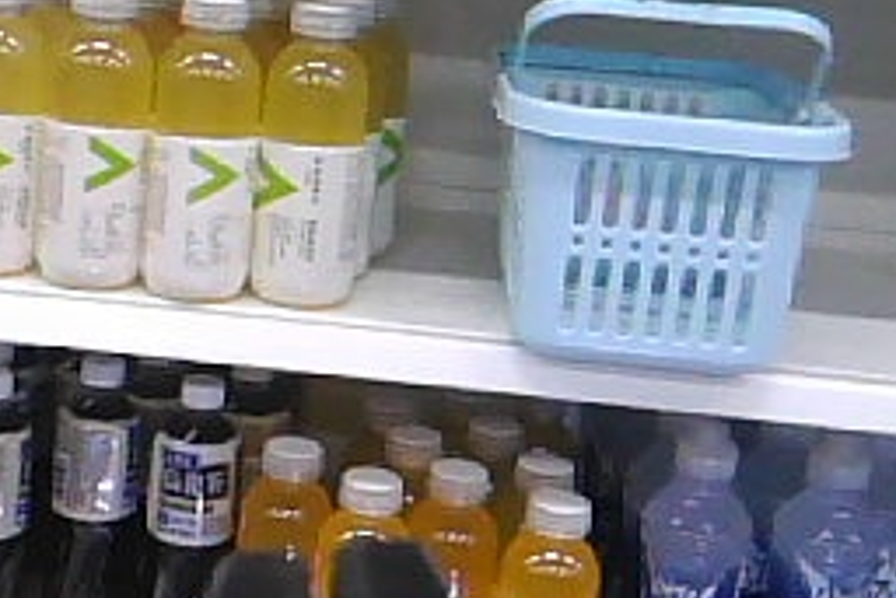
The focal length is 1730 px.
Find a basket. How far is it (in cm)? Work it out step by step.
Location: (656, 250)
Opposite edges: (510, 171), (817, 195)
Size in pixels = sqrt((817 - 510)^2 + (195 - 171)^2) = 308 px
Actual size ≈ 16.9 cm
Distance = focal length * actual size / size in pixels = 1730 * 16.9 / 308 = 94.9 cm
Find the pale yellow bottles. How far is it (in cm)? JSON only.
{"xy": [166, 152], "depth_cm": 101.1}
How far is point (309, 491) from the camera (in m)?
1.11
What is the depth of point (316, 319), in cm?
103.1
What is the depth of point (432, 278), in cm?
114.5
